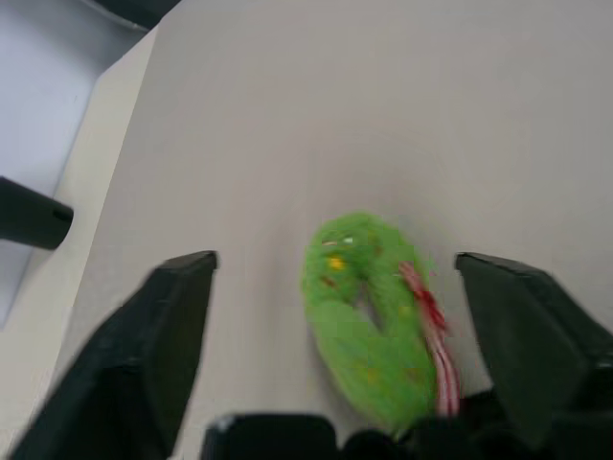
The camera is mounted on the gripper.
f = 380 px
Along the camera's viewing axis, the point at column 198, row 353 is 8.6 centimetres out.
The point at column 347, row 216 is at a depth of 16.3 centimetres.
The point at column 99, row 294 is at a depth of 30.9 centimetres.
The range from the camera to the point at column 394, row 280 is 13.9 centimetres.
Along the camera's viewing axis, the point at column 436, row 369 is 12.0 centimetres out.
